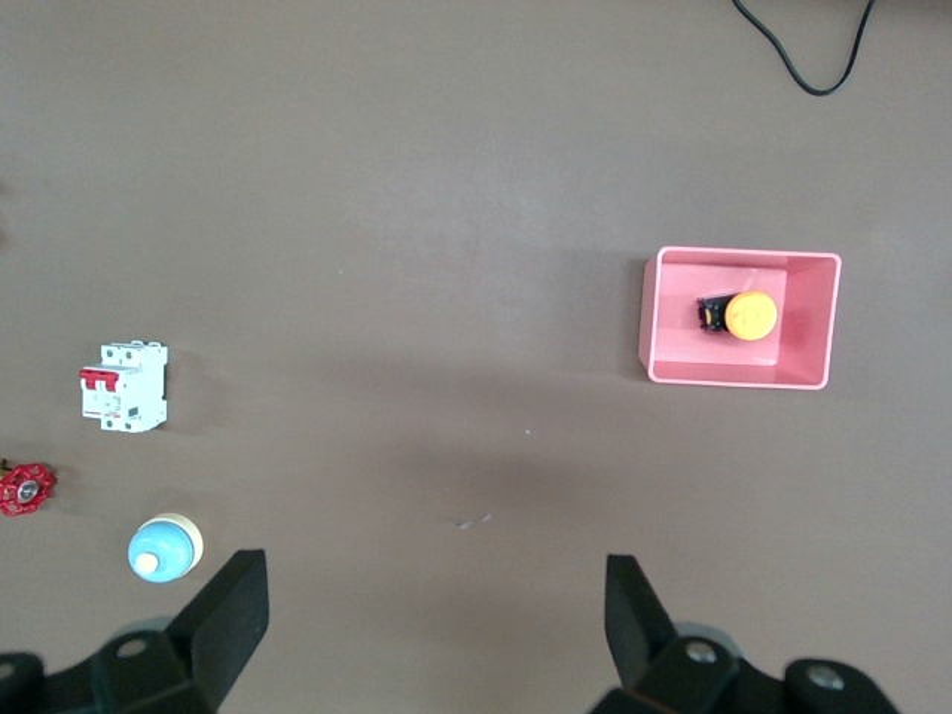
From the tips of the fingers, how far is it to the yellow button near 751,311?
370 millimetres
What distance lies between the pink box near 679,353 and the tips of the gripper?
420 millimetres
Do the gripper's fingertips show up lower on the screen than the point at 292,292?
yes
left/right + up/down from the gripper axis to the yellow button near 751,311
right by 224 millimetres, then up by 64 millimetres
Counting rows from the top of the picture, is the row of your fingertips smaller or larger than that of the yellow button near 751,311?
larger
